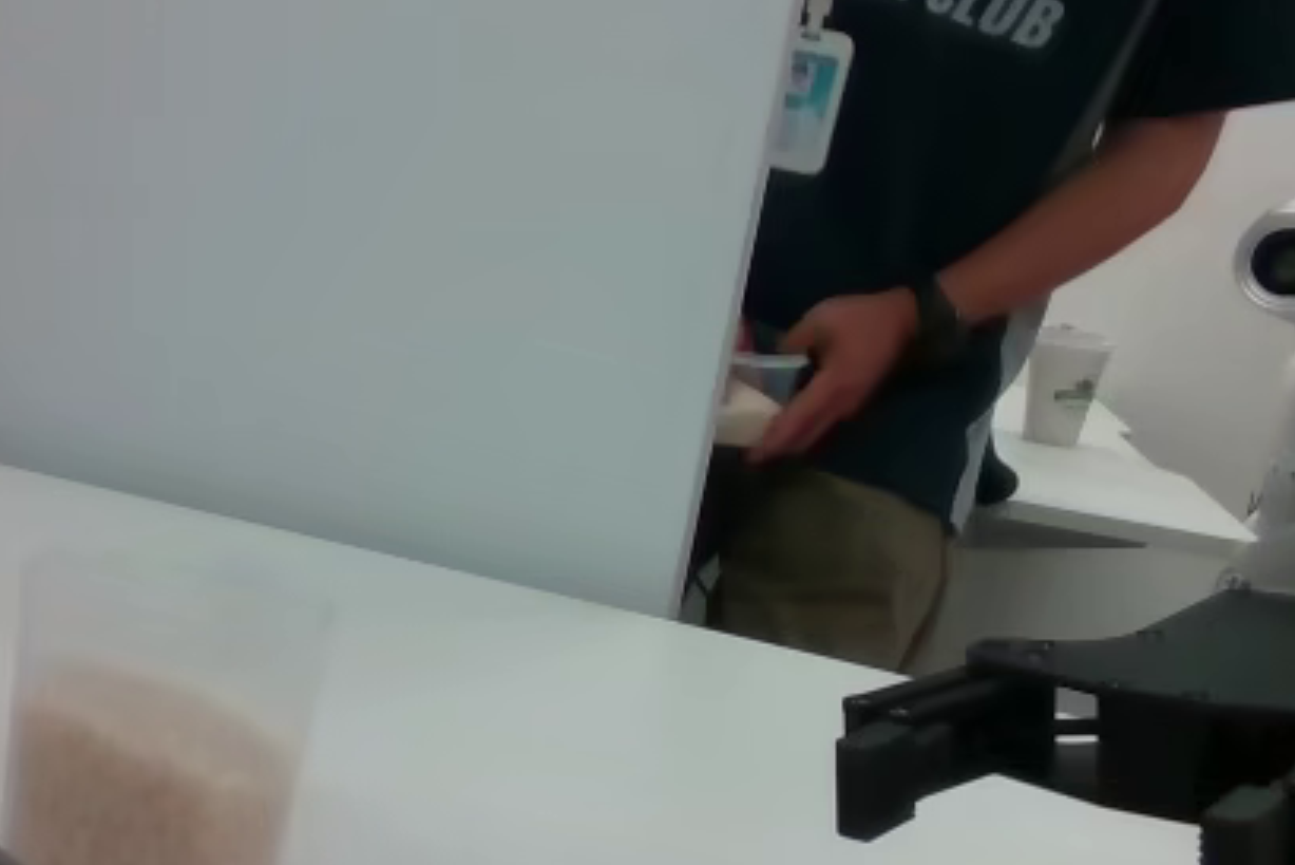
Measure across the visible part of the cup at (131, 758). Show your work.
Physical size: about 6.0 cm
Endpoints: (12, 746), (296, 776)
Size in the image = sqrt((296 - 12)^2 + (776 - 746)^2) = 286 px
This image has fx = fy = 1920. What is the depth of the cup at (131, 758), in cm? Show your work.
Depth = focal length * physical size / size in the image = 1920 * 6.0 / 286 = 40.3 cm
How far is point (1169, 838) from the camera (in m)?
0.622
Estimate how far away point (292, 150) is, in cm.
83.9
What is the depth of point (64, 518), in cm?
80.1
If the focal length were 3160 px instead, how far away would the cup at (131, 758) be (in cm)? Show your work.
Depth = focal length * physical size / size in the image = 3160 * 6.0 / 286 = 66.3 cm
